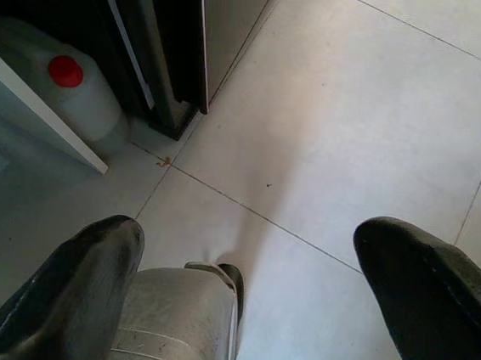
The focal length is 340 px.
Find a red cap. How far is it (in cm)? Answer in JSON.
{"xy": [65, 85], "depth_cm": 48.1}
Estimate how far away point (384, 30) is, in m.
0.802
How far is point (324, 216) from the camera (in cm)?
68.6
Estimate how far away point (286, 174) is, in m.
0.704
